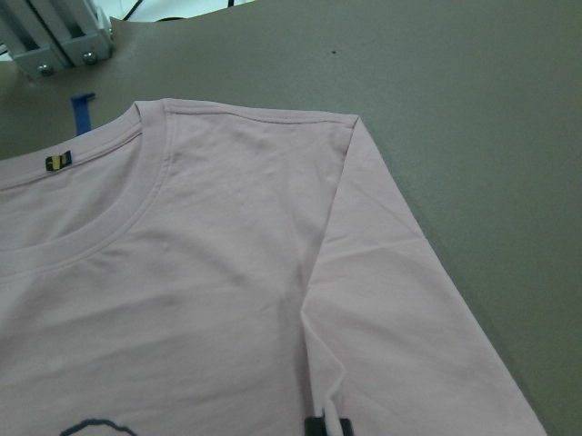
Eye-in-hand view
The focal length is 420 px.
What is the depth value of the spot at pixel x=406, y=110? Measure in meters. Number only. 0.280
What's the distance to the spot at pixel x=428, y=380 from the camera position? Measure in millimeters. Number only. 205
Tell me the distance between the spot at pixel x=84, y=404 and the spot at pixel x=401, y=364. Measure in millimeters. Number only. 160
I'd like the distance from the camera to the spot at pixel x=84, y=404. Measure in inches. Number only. 8.2
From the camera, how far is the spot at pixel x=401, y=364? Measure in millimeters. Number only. 209
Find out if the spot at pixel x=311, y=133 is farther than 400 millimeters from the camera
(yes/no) no
